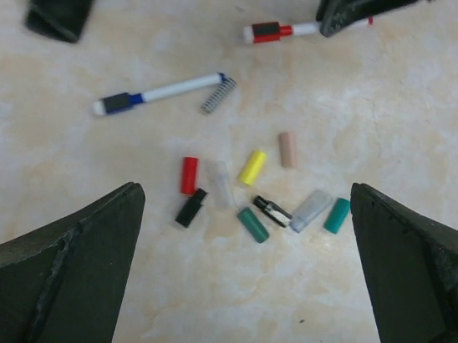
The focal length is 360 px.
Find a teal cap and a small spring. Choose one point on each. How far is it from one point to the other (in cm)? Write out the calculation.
Teal cap: pixel (342, 207), depth ≈ 31.0 cm
Small spring: pixel (228, 85), depth ≈ 31.1 cm
Difference across the image ≈ 14.3 cm
Depth difference = 31.1 − 31.0 = 0.1 cm
Distance = √(difference across the image² + depth difference²) = √(14.3² + 0.1²) = 14.3 cm
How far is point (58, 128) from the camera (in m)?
0.298
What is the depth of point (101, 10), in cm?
31.2
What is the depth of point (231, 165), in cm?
31.1
